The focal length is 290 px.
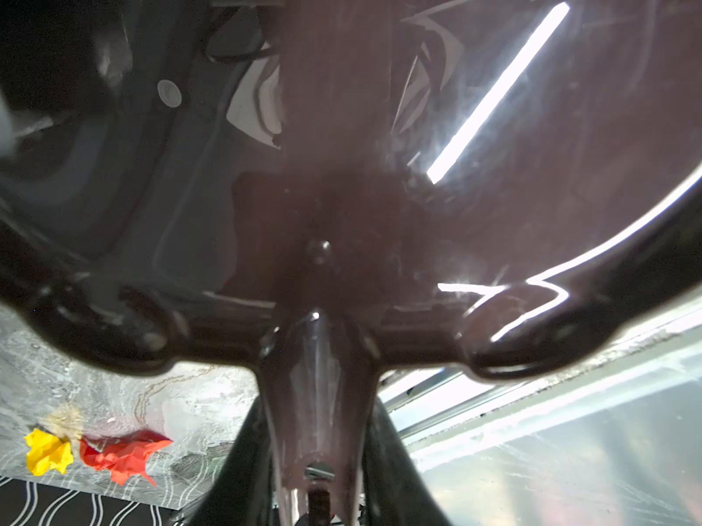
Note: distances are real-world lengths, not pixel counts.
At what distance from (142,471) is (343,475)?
0.23 m

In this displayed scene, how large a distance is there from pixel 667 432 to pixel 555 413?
0.06 metres

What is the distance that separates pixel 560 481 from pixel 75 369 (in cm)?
31.8

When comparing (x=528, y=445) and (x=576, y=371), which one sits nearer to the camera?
(x=576, y=371)

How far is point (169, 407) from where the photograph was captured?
18.3 cm

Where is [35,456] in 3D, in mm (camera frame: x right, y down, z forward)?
(-248, 143, 214)

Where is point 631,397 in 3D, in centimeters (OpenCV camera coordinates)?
(12.4, 5.6, 14.8)

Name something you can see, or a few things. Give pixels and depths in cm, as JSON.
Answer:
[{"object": "yellow scrap", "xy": [46, 450], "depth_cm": 22.0}]

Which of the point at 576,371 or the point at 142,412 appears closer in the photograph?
the point at 576,371

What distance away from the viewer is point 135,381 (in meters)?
0.16

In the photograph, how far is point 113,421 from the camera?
0.20 metres

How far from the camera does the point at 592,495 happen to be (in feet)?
0.81

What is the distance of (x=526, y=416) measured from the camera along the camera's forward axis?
164mm

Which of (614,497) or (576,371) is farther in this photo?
(614,497)

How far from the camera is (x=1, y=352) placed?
0.14 m

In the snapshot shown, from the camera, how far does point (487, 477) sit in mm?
230

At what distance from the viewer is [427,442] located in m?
0.20

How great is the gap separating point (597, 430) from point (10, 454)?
47.9cm
